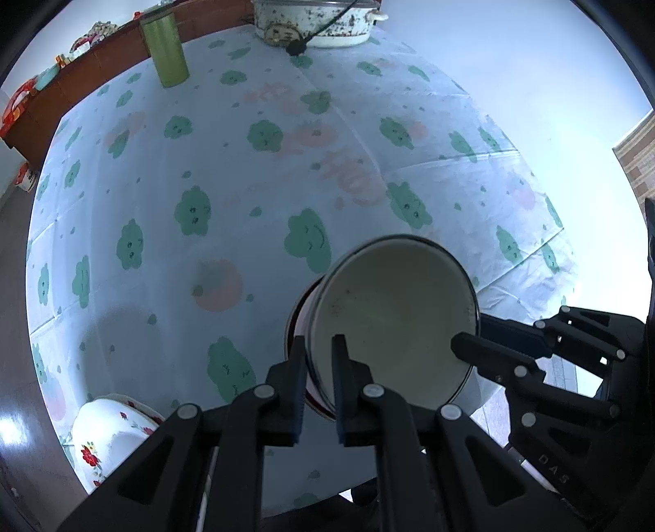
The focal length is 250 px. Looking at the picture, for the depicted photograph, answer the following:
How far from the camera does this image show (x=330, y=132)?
289 mm

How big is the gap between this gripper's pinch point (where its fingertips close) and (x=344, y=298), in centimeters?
3.6

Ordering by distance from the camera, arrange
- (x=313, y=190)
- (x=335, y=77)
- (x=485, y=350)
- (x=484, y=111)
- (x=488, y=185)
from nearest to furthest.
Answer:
(x=485, y=350) < (x=313, y=190) < (x=488, y=185) < (x=335, y=77) < (x=484, y=111)

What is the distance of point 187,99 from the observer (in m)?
0.294

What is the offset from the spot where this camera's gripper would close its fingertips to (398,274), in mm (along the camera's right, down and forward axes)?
(49, -38, 22)

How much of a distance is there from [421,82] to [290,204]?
15.97 inches

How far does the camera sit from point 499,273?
0.873 feet

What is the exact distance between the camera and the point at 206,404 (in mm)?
205

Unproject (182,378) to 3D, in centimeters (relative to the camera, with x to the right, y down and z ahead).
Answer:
(-13.7, 9.8, 20.8)

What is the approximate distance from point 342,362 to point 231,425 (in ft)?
0.165

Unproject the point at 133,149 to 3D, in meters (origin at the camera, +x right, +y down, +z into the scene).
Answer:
(-0.286, -0.198, 0.263)

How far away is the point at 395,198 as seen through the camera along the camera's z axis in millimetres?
274

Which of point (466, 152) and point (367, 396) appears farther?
point (466, 152)

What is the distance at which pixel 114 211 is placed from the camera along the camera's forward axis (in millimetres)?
240

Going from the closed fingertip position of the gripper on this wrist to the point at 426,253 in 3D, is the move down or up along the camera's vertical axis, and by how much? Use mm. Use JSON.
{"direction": "up", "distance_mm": 50}

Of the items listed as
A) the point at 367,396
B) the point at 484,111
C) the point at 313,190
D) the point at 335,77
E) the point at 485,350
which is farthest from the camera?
the point at 484,111

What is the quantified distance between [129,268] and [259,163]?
0.198 m

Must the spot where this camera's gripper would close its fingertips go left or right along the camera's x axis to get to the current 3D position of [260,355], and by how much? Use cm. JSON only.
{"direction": "left", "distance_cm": 5.6}

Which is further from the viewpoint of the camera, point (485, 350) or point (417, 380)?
point (417, 380)

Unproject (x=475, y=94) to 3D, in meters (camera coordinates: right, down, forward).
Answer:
(0.366, -0.438, 0.381)

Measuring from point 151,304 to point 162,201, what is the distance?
124mm

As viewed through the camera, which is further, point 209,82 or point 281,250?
point 209,82

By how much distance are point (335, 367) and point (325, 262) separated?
0.526 feet

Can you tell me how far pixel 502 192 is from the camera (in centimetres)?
30.4

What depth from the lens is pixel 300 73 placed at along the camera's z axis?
0.324 m

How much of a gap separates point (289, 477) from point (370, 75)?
60.3cm

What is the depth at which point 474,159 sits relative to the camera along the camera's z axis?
1.023 feet
